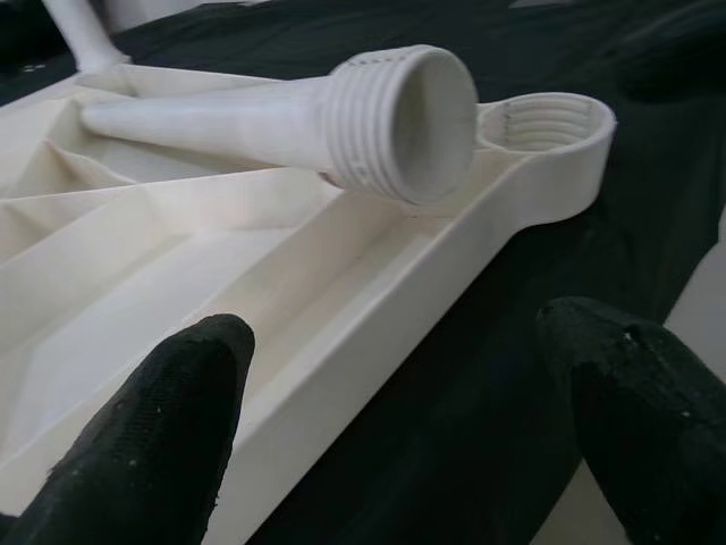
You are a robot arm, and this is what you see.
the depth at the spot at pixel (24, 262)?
8.7in
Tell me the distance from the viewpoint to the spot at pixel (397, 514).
5.4in
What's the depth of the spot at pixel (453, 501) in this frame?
5.5in
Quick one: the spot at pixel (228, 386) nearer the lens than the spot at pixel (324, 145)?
Yes
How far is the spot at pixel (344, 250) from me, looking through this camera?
7.8in
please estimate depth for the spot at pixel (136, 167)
12.9in
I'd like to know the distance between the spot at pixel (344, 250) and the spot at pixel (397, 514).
4.1in
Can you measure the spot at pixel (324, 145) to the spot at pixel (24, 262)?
6.5in
